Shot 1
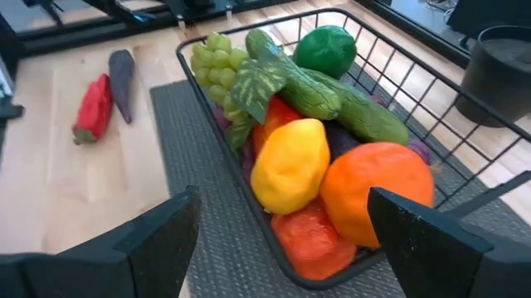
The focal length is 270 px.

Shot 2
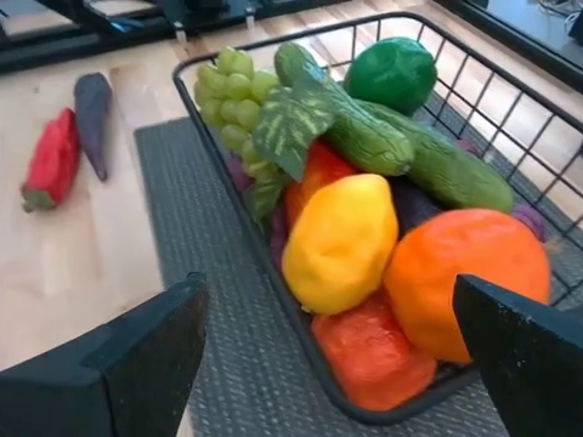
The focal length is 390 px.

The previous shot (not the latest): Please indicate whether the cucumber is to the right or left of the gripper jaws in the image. right
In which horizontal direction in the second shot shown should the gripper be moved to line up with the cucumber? right
